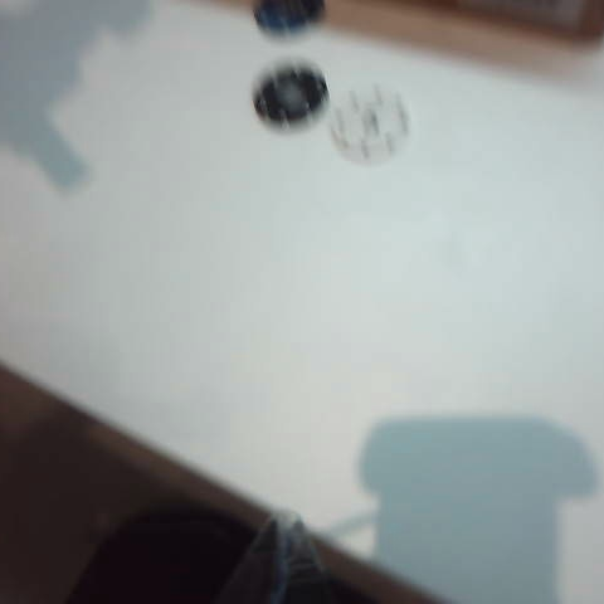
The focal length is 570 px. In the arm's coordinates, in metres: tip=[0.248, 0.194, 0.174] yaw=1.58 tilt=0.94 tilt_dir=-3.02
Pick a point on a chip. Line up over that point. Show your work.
Chip: at (290, 97)
Going straight down, the gripper lands at: (370, 527)
Gap right in the image ≈ -0.042 m
Gap up in the image ≈ 0.209 m
Image right, in the arm's axes = (cos(yaw), sin(yaw)) = (cos(1.58), sin(1.58)) = (-0.009, 1.000)
Image up, in the arm's axes = (-sin(yaw), cos(yaw)) = (-1.000, -0.009)
Move = gap right · image right + gap up · image up = -0.042 · (-0.009, 1.000) + 0.209 · (-1.000, -0.009) = (-0.209, -0.044) m
New position = tip + move = (0.248, 0.194) + (-0.209, -0.044) = (0.039, 0.150) m
Length of the move = √((-0.209)² + (-0.044)²) = 0.214 m
Lined up to begin with (within 0.02 m)? 0.214 ≥ 0.02, so no
